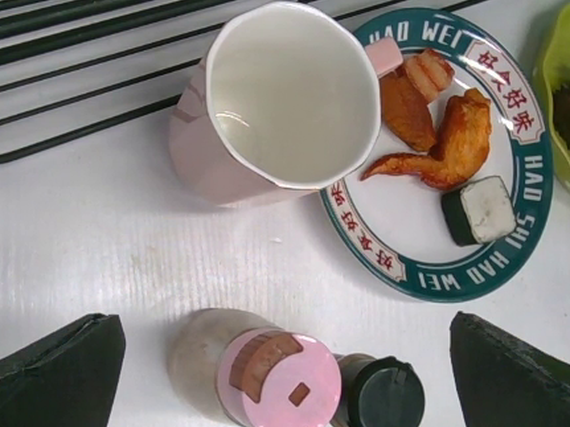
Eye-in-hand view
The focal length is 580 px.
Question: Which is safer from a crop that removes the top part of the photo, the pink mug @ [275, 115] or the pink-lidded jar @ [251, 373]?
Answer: The pink-lidded jar.

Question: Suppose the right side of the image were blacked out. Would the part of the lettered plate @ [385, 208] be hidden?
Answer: Yes.

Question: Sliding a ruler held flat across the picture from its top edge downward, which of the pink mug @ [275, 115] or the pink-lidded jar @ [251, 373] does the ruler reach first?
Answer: The pink mug.

